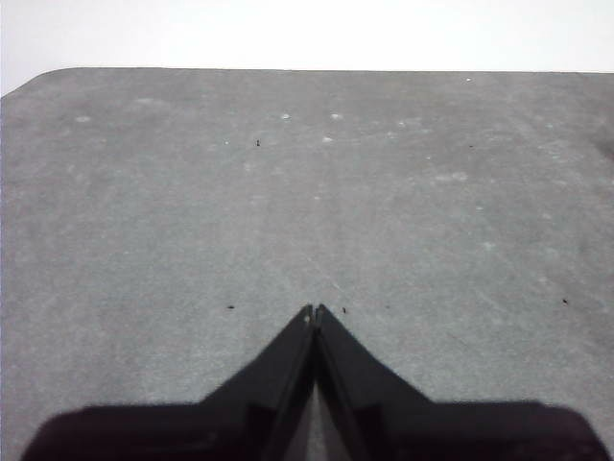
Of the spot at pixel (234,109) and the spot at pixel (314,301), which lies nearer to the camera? The spot at pixel (314,301).
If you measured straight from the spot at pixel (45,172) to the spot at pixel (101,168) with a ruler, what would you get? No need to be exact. 0.05 meters.
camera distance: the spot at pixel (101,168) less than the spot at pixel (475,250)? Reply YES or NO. NO.
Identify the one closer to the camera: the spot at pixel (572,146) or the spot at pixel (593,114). The spot at pixel (572,146).
